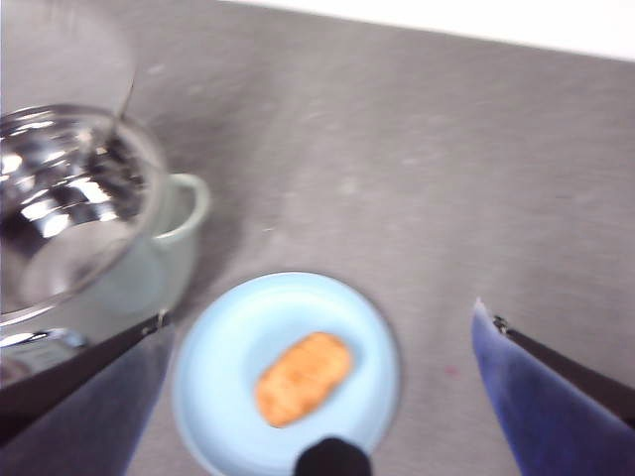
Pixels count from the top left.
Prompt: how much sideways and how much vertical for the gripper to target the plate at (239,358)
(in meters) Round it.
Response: 0.08m to the left / 0.19m down.

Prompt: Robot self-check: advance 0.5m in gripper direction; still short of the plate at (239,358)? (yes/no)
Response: No.

